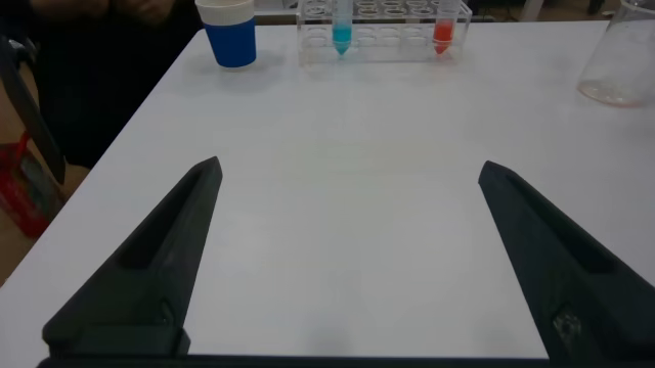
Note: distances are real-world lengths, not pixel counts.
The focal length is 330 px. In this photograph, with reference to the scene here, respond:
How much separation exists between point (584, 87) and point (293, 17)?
6.094ft

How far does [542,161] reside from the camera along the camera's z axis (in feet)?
1.095

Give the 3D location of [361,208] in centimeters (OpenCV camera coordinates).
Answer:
(3.5, 2.2, 29.3)

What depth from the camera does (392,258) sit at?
25.6 centimetres

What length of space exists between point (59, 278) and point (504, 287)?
0.329m

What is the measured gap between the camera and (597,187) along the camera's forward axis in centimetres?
30.7

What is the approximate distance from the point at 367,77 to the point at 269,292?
1.104ft

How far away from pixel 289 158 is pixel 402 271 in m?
0.160

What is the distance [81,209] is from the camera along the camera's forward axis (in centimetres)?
29.6

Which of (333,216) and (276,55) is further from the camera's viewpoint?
(276,55)

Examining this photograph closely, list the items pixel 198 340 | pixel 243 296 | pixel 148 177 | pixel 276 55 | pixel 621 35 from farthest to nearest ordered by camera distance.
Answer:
pixel 276 55 → pixel 621 35 → pixel 148 177 → pixel 243 296 → pixel 198 340

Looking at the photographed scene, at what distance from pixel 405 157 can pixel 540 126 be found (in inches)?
6.84

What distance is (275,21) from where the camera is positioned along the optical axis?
2.001 m

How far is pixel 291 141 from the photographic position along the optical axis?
0.361 m

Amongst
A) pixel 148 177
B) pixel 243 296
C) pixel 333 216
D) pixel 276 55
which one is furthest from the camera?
pixel 276 55

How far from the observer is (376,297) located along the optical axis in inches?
9.17

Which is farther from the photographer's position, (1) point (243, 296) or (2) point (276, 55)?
(2) point (276, 55)

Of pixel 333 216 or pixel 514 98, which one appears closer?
pixel 333 216

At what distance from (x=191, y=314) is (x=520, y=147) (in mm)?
349

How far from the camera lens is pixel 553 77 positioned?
45.9 cm

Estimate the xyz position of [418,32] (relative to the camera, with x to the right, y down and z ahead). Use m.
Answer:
(0.167, -0.262, 0.572)

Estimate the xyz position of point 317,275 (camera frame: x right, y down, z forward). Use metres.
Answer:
(-0.003, 0.069, 0.246)

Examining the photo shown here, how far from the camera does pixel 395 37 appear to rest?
549mm
